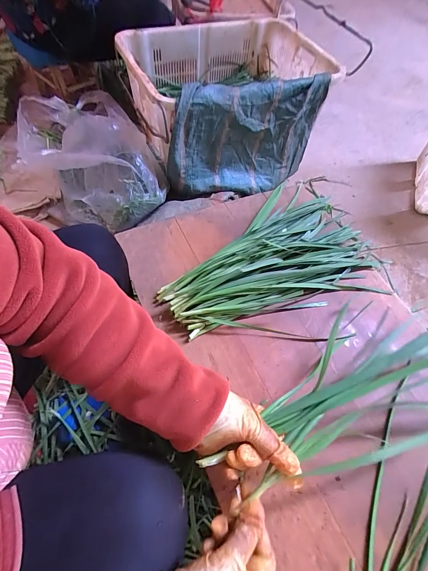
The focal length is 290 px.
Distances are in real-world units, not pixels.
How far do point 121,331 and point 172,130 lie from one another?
27.37 inches

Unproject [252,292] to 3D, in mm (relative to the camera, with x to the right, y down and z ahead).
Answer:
(61, 12, 455)

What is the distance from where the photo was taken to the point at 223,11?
90.5cm

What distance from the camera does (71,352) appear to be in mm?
273

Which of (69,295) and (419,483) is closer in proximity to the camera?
(69,295)

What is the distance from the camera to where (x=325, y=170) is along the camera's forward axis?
121.6cm

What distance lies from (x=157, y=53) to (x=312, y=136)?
70.1 cm

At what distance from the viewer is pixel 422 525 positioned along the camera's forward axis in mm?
346

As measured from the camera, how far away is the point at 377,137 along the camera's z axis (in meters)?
1.36

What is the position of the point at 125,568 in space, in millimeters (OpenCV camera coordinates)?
(-73, 233, 239)

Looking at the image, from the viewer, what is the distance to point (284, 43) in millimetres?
1018

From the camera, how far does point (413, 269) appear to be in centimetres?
99.8

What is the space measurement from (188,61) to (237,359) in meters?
1.00

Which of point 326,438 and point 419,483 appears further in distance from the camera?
point 419,483

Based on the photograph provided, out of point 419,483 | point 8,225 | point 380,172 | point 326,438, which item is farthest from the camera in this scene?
point 380,172

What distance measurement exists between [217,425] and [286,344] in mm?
196

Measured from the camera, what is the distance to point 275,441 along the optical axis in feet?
0.99

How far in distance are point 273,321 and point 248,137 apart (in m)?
0.70

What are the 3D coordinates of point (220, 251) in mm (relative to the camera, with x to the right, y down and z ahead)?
(12, -58, 493)

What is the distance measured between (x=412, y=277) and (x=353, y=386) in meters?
0.83

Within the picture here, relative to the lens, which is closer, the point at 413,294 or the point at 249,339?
the point at 249,339

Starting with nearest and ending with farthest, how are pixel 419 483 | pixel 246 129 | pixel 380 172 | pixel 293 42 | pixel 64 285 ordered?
pixel 64 285
pixel 419 483
pixel 246 129
pixel 293 42
pixel 380 172

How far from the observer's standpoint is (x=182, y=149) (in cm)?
85.0
